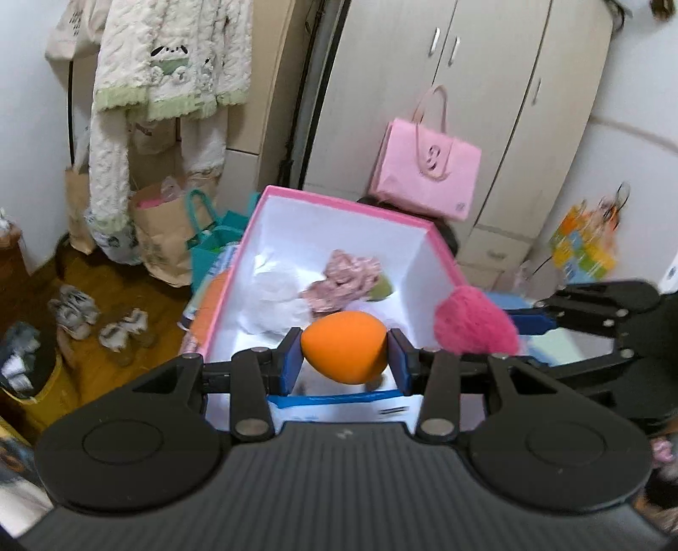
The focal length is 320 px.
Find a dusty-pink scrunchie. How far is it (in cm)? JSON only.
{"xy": [348, 278], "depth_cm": 29.5}
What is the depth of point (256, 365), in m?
0.094
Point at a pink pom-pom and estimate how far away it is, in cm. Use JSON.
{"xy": [475, 322], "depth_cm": 16.2}
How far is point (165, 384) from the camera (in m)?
0.079
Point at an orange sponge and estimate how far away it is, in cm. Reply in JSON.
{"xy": [345, 346], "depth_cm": 13.2}
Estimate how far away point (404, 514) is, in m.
0.037
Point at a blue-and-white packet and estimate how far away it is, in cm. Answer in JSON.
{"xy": [339, 409], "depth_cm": 18.9}
